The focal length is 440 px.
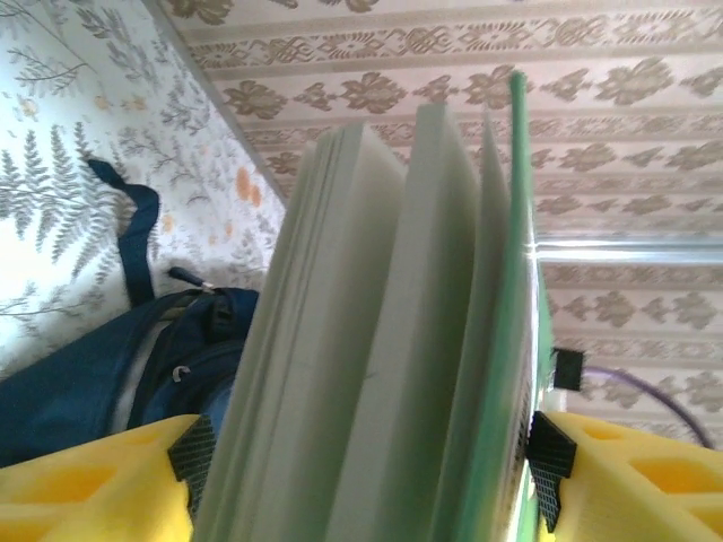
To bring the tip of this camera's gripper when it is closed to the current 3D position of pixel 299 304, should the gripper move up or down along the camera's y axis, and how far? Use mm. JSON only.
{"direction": "up", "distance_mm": 29}

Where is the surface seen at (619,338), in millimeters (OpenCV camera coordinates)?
(458, 120, 786)

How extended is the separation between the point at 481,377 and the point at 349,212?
0.117 feet

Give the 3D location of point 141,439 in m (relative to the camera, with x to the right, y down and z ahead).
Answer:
(-0.040, 0.030, 0.078)

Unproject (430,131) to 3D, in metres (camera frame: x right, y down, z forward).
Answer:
(0.012, -0.025, 0.077)

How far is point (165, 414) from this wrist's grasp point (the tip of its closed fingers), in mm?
223

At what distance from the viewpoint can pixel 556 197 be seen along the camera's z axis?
0.688 meters

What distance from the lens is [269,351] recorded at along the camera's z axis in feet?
0.248

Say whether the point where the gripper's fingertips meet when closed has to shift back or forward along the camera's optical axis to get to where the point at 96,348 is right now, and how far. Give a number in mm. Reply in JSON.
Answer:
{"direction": "forward", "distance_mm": 162}

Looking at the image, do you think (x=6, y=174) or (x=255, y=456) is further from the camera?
(x=6, y=174)

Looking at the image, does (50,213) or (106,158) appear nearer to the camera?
(50,213)

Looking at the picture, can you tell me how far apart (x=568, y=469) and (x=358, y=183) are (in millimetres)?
63

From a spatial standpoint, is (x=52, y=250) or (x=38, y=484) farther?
(x=52, y=250)

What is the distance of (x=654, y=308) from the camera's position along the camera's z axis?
2.611ft

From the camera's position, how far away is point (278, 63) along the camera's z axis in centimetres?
44.8

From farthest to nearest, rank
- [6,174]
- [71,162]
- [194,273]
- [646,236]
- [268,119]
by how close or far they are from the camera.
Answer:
[646,236]
[268,119]
[194,273]
[71,162]
[6,174]

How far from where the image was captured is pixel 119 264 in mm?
317

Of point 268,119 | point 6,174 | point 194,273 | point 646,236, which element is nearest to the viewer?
point 6,174

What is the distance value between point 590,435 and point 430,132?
6.0cm

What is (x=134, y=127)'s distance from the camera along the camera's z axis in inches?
13.06

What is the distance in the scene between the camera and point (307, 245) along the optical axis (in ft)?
0.258

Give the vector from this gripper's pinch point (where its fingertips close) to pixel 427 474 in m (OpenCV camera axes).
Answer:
(0.008, -0.002, -0.023)

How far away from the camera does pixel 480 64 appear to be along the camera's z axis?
43.1 centimetres

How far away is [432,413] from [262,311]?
35 mm

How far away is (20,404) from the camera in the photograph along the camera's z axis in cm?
21.9

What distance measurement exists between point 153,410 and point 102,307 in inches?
3.54

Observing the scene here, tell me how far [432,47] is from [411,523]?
0.434m
